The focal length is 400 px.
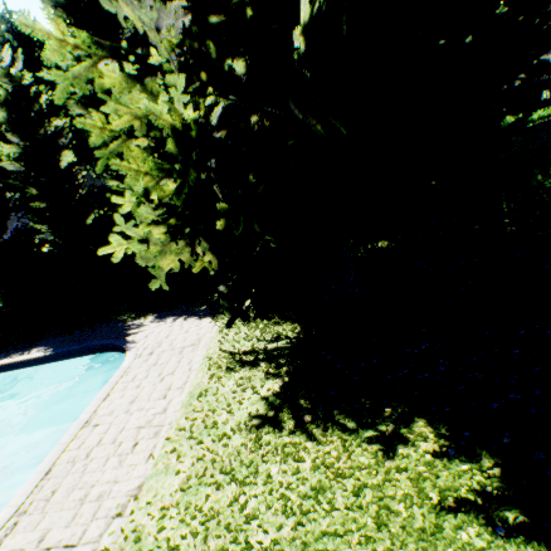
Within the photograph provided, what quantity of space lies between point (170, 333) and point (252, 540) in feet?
29.3

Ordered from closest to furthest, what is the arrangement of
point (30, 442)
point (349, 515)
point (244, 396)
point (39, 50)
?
1. point (349, 515)
2. point (244, 396)
3. point (30, 442)
4. point (39, 50)

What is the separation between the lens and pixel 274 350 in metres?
10.2

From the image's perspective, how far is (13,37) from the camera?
37387 millimetres

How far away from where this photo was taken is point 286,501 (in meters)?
5.40

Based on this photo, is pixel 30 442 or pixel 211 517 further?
pixel 30 442

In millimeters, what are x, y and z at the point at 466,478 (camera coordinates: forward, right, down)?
(5166, 2501, 2709)

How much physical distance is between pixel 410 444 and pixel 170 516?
12.4ft

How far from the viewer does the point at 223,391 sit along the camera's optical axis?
8.79 metres

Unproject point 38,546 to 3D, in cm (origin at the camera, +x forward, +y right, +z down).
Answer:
(560, -366, 419)

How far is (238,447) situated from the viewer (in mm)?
6808

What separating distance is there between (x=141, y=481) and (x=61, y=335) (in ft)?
38.2

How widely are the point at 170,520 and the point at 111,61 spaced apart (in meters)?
8.31

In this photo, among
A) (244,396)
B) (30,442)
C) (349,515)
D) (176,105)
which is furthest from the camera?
(30,442)

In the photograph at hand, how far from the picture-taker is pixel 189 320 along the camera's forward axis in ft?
46.1

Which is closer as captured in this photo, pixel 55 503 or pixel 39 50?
pixel 55 503

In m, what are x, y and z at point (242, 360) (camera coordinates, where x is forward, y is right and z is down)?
(9.97, -0.87, 2.21)

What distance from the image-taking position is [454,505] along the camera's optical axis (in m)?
4.87

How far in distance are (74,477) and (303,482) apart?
4.46 meters

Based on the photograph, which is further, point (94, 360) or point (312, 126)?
point (94, 360)

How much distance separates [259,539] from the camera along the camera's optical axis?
4960 mm

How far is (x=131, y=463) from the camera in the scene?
23.1 ft

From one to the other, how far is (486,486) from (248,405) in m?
4.46
